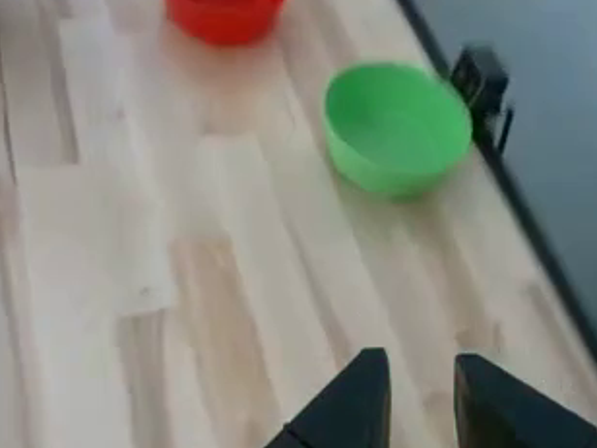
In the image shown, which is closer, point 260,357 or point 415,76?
point 260,357

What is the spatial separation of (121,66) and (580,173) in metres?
1.435

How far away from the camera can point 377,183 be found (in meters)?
0.446

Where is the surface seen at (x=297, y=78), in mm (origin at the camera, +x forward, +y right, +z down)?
(492, 1, -110)

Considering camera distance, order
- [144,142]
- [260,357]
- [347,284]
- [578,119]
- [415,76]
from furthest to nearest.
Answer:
[578,119], [415,76], [144,142], [347,284], [260,357]

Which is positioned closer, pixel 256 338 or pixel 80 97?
pixel 256 338

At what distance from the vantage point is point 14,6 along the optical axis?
0.486m

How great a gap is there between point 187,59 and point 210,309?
20.0 centimetres

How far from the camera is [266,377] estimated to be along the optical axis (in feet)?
1.229

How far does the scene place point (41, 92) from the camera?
0.453 meters

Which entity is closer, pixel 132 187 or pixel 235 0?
pixel 132 187

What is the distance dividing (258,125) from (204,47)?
8.0 centimetres

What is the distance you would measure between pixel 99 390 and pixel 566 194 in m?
1.459

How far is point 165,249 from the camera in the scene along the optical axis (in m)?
0.408

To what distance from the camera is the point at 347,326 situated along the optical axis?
39.8 cm

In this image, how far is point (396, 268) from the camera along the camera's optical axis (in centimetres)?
42.2

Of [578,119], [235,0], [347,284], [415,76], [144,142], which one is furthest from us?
[578,119]

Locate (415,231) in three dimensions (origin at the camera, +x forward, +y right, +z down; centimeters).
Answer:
(44.0, 8.4, 0.6)

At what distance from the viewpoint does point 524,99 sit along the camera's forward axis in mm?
1710

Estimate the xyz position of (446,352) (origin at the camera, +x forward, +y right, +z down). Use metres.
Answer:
(0.398, 0.097, 0.084)

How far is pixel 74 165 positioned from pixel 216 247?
10.7 centimetres

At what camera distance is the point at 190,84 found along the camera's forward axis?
47.4 centimetres

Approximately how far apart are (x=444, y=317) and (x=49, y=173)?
27.3 cm
